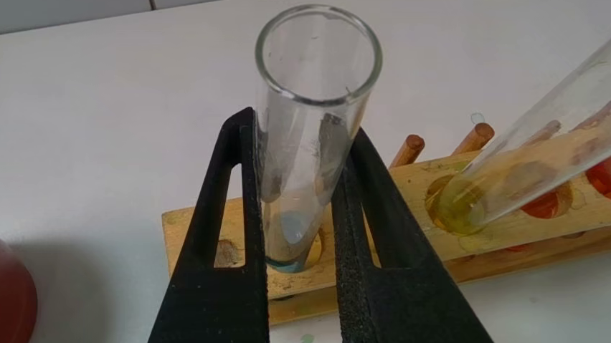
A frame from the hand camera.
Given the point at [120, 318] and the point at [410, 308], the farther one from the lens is the point at [120, 318].
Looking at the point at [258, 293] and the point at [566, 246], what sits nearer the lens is the point at [258, 293].
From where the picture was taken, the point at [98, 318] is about 0.226 m away.
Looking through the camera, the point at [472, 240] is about 0.168 m away.
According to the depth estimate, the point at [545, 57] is 0.323 m from the camera.
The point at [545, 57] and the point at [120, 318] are 0.308 m apart.
